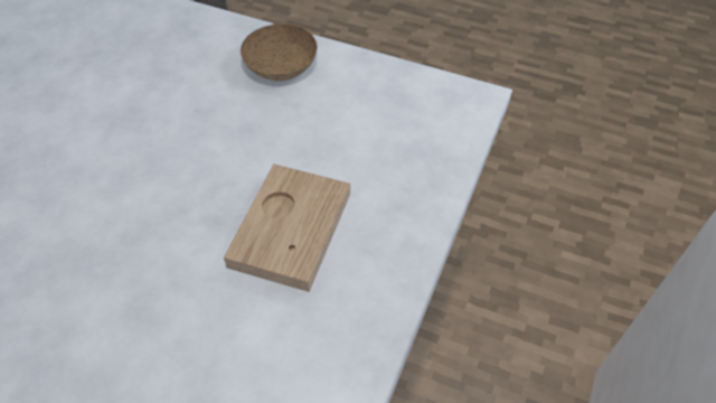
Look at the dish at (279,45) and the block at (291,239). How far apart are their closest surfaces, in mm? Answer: around 155 millimetres
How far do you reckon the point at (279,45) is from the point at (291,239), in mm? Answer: around 361 millimetres
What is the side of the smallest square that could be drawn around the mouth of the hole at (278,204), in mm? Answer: around 40 millimetres
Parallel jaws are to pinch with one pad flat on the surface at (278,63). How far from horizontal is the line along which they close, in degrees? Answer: around 90°
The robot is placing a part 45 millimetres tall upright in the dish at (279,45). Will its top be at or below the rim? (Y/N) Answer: N
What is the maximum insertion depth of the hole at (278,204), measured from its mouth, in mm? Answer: around 9 millimetres
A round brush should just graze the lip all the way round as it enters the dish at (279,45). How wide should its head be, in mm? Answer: around 108 millimetres
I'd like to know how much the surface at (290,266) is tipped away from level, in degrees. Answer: around 0°
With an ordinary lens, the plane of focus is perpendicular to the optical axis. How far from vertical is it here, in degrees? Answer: around 53°
